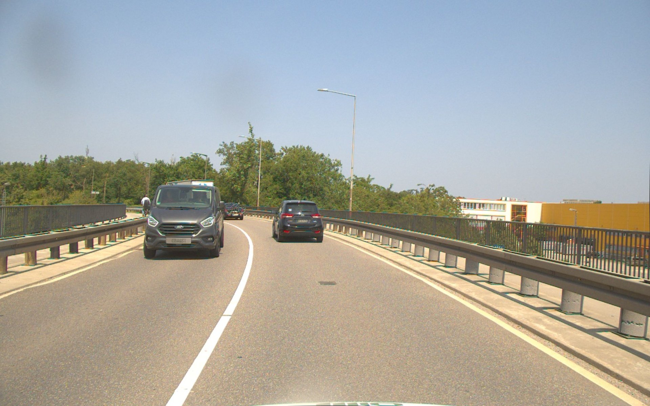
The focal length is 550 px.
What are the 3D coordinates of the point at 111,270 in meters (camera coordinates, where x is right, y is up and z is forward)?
(-4.95, -1.53, 12.36)

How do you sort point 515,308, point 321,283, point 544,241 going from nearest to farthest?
1. point 515,308
2. point 321,283
3. point 544,241

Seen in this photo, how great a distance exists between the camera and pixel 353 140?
121 ft

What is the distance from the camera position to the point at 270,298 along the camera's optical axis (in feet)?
28.6

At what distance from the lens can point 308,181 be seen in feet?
213

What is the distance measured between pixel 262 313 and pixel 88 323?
2.23 m

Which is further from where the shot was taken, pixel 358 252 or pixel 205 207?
pixel 358 252

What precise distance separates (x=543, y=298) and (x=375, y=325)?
303 cm

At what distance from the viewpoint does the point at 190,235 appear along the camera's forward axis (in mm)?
15169

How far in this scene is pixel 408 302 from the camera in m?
8.43

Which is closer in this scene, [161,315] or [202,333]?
[202,333]

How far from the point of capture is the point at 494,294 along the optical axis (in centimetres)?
874

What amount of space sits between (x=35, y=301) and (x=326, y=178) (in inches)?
2269

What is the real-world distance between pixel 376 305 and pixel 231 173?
6411 cm

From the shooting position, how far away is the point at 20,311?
789cm

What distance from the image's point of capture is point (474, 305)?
27.2ft

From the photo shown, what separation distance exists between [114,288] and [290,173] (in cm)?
5489

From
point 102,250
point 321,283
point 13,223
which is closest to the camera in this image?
point 321,283

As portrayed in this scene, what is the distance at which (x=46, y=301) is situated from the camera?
8549mm

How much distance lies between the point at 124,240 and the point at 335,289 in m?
12.1

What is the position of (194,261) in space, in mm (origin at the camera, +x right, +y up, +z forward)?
(-3504, -1530, 14117)

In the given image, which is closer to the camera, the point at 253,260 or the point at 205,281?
the point at 205,281

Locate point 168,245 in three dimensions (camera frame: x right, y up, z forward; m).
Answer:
(-4.48, -1.20, 15.16)
